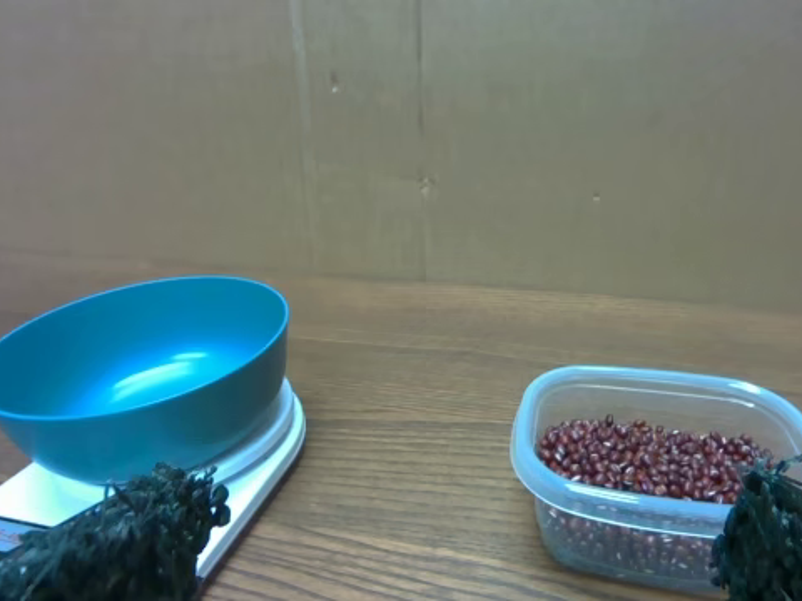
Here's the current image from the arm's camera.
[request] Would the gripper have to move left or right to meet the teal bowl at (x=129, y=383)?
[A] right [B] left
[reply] B
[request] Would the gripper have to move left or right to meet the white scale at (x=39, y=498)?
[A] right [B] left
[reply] B
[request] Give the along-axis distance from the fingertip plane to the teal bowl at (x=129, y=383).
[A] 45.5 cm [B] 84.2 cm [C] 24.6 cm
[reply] C
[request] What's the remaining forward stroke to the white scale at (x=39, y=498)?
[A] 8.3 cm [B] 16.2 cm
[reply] B
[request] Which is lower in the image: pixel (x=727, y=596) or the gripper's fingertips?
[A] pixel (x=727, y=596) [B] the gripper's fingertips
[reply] A
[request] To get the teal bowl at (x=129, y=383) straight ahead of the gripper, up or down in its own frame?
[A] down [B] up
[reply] A
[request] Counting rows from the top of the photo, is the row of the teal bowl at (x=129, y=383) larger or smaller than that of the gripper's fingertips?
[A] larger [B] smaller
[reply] B
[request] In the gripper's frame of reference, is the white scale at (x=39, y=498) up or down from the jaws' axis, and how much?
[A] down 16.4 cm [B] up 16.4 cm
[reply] A
